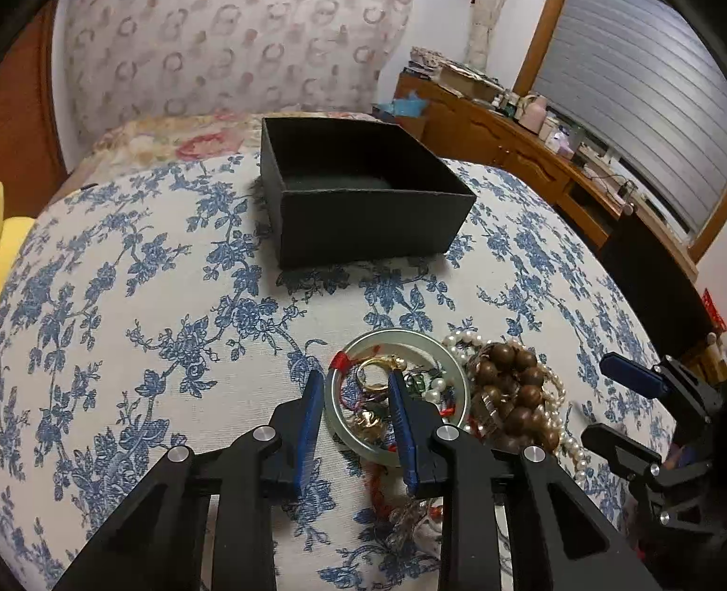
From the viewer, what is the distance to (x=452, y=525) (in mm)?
44

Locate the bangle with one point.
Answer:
(453, 367)

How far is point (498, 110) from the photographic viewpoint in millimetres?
1373

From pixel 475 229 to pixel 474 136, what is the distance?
1.501m

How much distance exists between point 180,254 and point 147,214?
6.8 centimetres

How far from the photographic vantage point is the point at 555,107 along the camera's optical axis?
1229 millimetres

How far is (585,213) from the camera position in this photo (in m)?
0.948

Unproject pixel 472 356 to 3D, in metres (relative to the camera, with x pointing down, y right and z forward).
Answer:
(0.034, 0.061, 0.152)

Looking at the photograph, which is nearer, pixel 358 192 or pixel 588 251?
pixel 358 192

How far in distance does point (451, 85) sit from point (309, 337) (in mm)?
1945

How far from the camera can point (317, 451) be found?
115mm

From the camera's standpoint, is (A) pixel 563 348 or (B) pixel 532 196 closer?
(A) pixel 563 348

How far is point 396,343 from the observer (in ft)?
0.498

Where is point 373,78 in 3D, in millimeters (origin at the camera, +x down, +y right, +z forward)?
(-1586, 84, 1683)

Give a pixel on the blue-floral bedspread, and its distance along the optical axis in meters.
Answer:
(123, 316), 0.127 meters

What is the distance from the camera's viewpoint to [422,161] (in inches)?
8.75

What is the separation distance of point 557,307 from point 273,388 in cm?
24.0

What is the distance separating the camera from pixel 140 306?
134 mm

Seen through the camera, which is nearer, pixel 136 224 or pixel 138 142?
pixel 136 224
